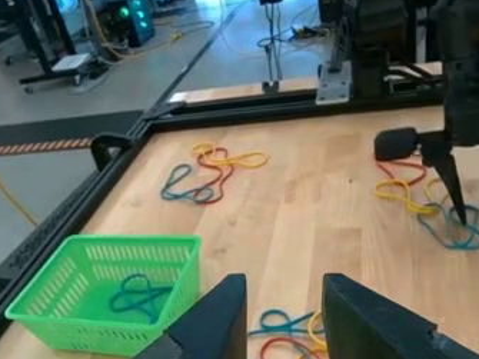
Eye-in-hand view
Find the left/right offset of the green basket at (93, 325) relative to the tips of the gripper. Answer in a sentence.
It comes to 12.9 cm left.
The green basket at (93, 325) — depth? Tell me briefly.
Depth: 36.8 cm.
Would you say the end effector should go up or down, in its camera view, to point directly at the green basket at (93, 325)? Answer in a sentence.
Shift down, then it points at the green basket at (93, 325).
